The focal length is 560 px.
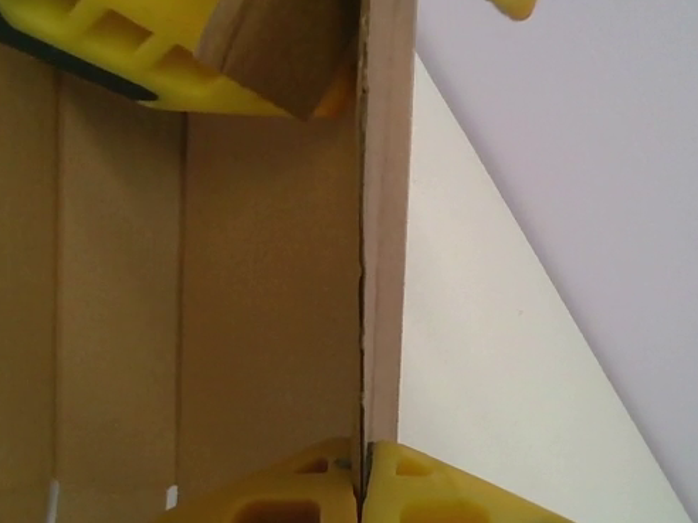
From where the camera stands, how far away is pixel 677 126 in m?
0.379

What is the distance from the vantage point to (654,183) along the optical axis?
405 mm

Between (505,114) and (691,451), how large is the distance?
1.151ft

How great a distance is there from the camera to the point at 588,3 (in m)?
0.380

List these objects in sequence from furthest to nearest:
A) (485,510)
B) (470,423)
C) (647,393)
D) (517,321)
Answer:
1. (647,393)
2. (517,321)
3. (470,423)
4. (485,510)

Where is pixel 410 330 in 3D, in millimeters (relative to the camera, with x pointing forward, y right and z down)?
(335, 37, 42)

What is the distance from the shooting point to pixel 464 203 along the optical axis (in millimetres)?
433

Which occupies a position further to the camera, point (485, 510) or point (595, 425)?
point (595, 425)

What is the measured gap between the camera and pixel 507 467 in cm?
35.5

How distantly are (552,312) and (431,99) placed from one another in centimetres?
20.7

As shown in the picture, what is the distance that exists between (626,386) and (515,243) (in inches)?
6.89

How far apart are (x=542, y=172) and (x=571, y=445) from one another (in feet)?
0.716

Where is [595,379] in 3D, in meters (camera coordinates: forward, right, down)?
(0.484, 0.219, 0.105)

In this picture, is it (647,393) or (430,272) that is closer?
(430,272)

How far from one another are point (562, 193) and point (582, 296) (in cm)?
9.7

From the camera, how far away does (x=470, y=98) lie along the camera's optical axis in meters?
0.462

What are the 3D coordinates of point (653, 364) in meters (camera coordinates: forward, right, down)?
(0.475, 0.266, 0.091)

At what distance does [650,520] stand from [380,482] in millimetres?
505

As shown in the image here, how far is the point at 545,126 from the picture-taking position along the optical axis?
436 millimetres

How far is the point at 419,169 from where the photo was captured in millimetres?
404

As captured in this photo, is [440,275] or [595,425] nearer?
[440,275]

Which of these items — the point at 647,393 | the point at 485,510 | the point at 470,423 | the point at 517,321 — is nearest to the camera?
the point at 485,510

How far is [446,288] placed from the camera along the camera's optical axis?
0.376 meters
